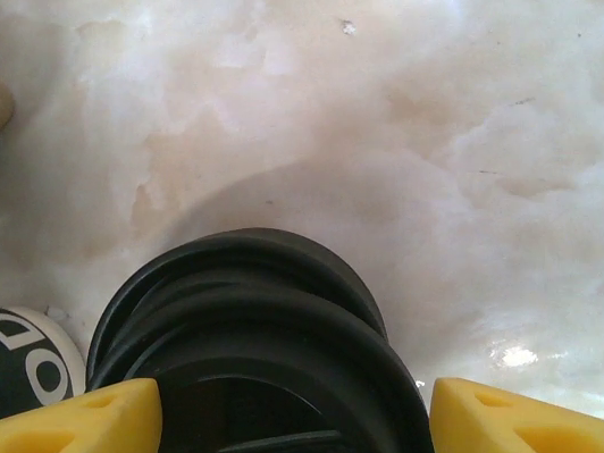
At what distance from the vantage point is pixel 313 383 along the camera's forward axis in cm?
8.6

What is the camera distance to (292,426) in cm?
9.0

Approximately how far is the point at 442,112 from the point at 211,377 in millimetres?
111

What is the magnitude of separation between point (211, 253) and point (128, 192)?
0.211ft

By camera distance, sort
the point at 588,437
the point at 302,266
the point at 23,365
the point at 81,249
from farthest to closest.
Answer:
the point at 81,249
the point at 23,365
the point at 302,266
the point at 588,437

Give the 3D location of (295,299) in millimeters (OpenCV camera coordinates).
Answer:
(-1, 15, 95)

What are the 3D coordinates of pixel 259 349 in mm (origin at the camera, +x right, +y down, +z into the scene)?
(-8, 24, 88)

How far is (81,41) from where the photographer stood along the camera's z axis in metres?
0.164

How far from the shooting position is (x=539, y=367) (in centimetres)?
14.5

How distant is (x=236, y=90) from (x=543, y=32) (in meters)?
0.101

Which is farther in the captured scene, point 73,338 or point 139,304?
point 73,338

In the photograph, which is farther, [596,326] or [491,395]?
[596,326]

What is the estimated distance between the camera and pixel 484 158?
0.480 ft

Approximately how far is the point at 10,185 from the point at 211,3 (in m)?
0.103

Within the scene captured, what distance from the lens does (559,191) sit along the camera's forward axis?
144 mm

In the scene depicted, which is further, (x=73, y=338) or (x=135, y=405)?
(x=73, y=338)

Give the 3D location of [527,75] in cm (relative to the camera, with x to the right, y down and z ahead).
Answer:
(7.2, -4.8, 14.4)

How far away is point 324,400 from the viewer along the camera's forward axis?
0.086 m

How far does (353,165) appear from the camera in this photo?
0.152 m

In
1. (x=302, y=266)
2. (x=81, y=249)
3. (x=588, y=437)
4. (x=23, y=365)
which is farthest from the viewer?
(x=81, y=249)

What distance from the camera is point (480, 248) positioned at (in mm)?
147

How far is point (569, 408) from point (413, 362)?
0.168ft

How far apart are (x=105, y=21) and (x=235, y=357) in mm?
140
